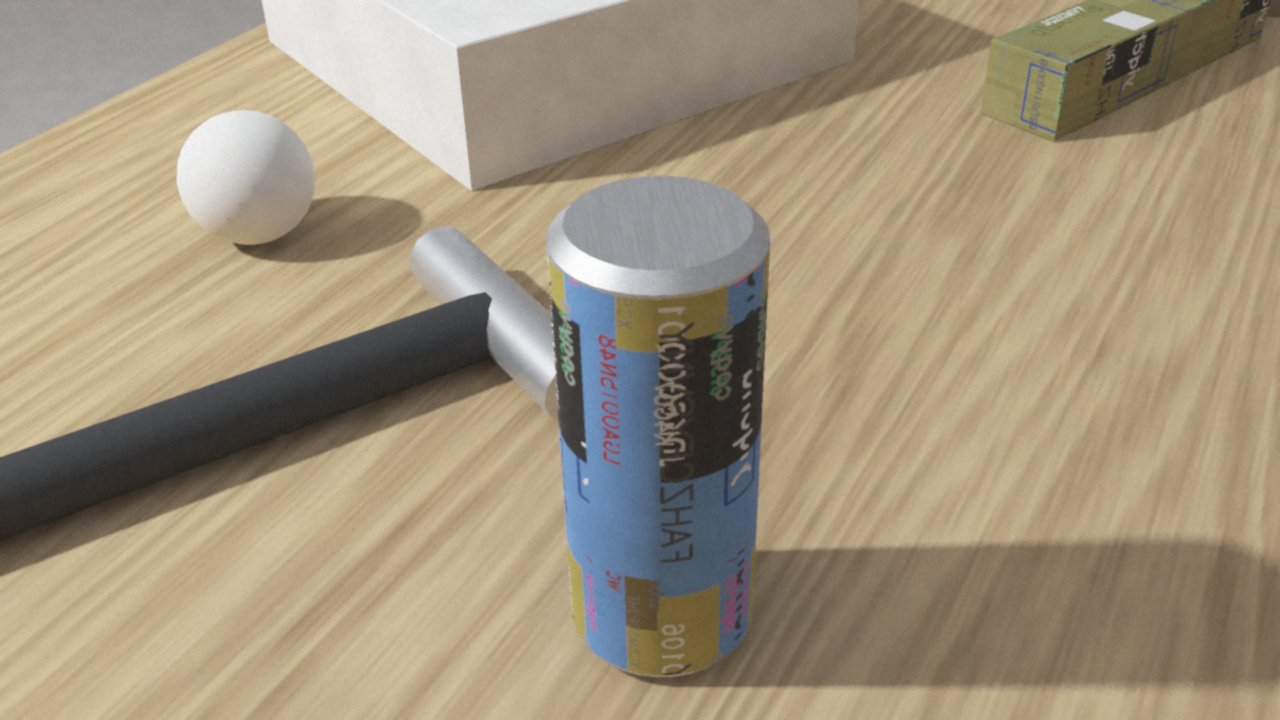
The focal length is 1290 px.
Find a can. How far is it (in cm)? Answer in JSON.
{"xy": [660, 416], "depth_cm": 30.4}
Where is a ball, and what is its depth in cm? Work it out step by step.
Pixel: (246, 177)
Endpoints: (190, 137), (301, 217)
Size in the image = √((301 - 190)² + (217 - 137)²) = 137 px
Actual size ≈ 5.4 cm
Depth = focal length × actual size / size in the image = 1290 × 5.4 / 137 = 50.8 cm
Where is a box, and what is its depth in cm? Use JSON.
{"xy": [1108, 57], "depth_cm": 62.7}
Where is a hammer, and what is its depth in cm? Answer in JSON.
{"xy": [295, 389], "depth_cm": 44.1}
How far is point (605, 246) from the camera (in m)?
0.294
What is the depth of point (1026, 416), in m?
0.456
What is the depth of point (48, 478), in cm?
40.5
